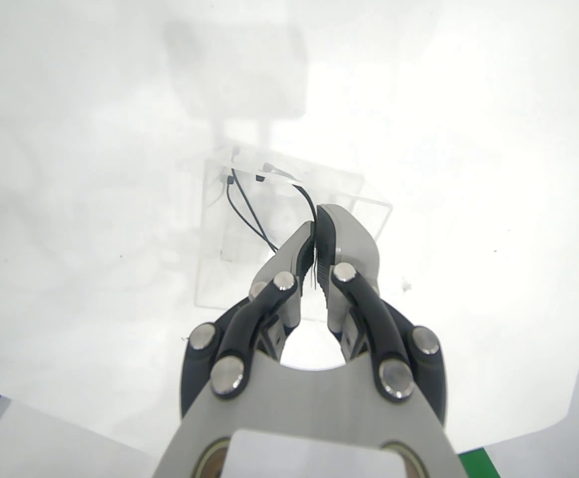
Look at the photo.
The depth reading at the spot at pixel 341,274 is 0.077 m.
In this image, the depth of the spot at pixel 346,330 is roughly 0.077 m.
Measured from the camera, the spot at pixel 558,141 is 0.124 m away.
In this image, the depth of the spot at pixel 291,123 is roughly 0.125 m.
